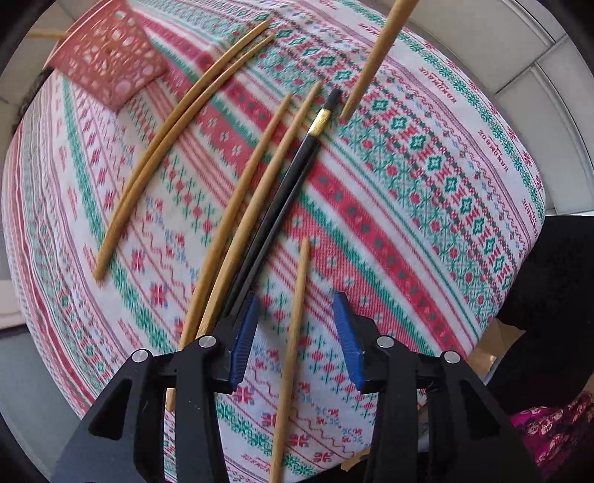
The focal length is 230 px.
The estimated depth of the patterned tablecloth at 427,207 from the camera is 125 millimeters.
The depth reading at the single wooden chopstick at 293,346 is 122 millimeters.
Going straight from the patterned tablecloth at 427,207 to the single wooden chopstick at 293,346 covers 115 millimeters.
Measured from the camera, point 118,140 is 133 millimeters away.
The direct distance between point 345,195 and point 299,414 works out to 142 millimeters.
